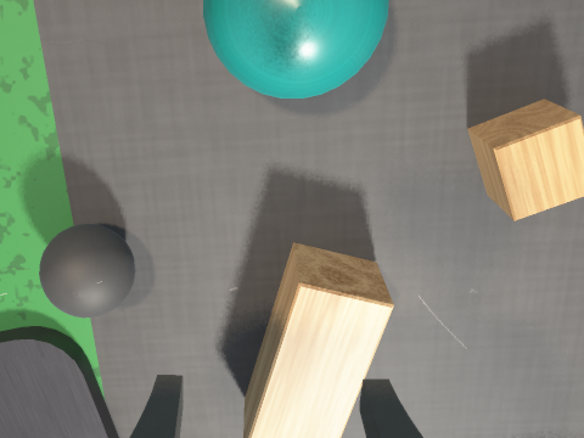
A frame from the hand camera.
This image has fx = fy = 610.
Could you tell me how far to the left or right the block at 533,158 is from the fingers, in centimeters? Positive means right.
9

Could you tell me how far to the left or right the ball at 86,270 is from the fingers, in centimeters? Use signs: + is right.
-6

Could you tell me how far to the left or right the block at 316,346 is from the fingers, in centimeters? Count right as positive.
2

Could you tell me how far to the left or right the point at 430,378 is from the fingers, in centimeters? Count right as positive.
8

